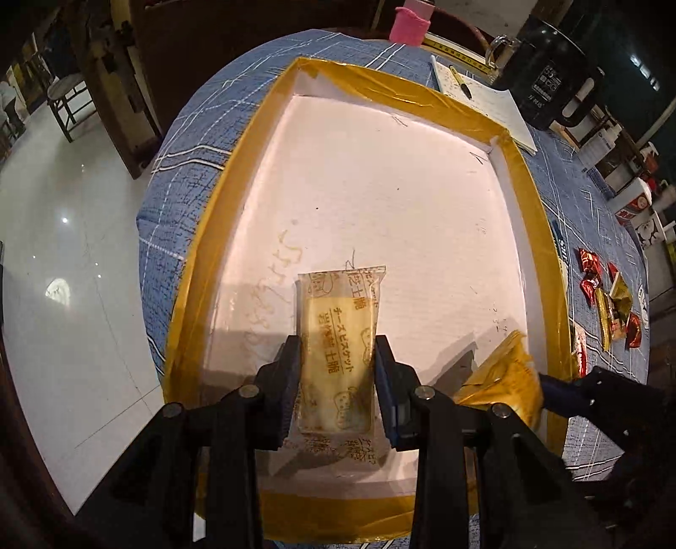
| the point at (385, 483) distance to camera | 109 millimeters |
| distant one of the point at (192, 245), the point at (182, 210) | The point at (182, 210) |
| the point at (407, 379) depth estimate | 86 millimeters |
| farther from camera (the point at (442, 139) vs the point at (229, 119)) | The point at (442, 139) |
